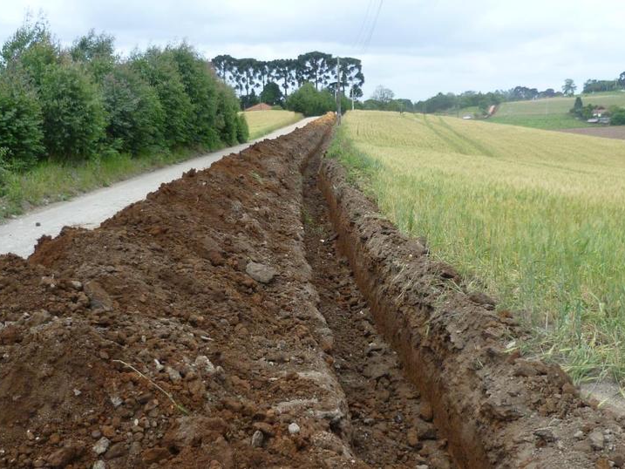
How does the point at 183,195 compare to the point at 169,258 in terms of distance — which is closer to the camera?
the point at 169,258

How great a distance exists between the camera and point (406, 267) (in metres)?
6.08

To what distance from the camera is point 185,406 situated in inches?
131

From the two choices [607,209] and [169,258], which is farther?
[607,209]

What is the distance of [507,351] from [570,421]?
0.84m

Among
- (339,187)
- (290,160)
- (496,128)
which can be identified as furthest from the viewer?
(496,128)

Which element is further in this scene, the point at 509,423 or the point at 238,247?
the point at 238,247

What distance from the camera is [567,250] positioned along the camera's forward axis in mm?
5043

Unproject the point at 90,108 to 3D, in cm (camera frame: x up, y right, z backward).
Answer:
(325, -573, -1651)

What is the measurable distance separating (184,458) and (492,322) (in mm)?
2465

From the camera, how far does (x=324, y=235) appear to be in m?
11.0

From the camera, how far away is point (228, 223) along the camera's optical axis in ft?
26.0

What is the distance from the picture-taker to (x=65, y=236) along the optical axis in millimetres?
5786

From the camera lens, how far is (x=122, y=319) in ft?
13.6

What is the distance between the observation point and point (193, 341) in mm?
4161

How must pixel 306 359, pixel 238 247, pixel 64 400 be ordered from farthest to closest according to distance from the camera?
pixel 238 247
pixel 306 359
pixel 64 400

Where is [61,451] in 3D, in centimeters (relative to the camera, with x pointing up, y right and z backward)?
(-96, -111, -285)

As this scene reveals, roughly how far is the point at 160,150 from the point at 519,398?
2036cm

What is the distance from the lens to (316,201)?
14.7 m

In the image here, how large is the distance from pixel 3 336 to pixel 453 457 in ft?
9.50

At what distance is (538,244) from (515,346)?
1422 millimetres

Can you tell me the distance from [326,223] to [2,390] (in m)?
9.18

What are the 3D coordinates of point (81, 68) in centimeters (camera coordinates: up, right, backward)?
(462, -642, -1781)
